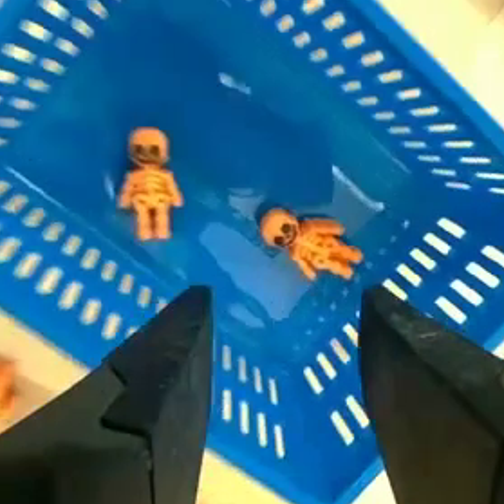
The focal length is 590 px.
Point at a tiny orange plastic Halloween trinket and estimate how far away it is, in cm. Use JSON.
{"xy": [150, 196], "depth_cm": 18.6}
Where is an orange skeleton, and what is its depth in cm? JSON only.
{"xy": [308, 239], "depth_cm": 20.0}
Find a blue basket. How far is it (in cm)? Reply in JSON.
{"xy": [183, 24], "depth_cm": 18.6}
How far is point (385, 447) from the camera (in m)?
0.092
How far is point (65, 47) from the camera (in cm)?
17.2
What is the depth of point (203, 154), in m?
0.196
